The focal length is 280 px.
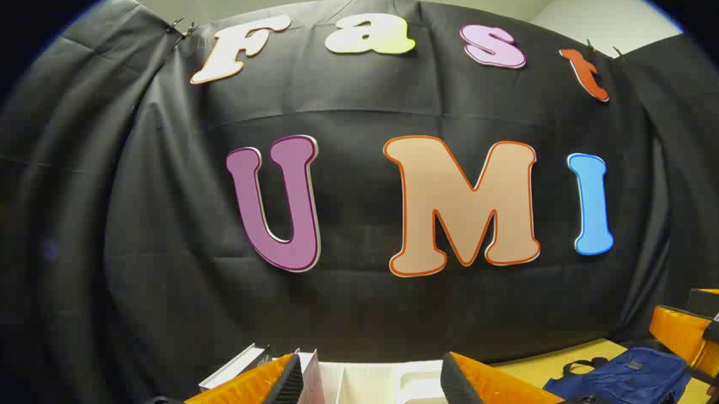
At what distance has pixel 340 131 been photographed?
564 millimetres

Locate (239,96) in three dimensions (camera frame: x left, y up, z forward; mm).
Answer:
(306, 320, 610)

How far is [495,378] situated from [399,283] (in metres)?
0.457

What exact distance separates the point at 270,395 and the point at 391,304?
1.616 feet

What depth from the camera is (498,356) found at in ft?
1.631

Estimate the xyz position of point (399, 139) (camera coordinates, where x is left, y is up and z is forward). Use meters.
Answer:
(-0.080, 0.147, 0.545)

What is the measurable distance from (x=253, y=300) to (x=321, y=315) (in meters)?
0.172

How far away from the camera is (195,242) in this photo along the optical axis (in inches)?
23.06

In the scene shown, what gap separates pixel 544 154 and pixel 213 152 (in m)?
0.792

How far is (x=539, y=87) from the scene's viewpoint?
52.6cm

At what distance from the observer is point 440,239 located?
20.48 inches

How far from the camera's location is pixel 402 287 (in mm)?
530

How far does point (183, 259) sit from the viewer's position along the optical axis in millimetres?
568

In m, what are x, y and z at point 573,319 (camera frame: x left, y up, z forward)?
(-0.568, -0.322, 0.486)

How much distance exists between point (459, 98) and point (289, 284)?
0.621m

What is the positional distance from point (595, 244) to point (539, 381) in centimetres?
41.3

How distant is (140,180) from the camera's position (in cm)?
56.1

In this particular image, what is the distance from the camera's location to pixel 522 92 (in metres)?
0.530
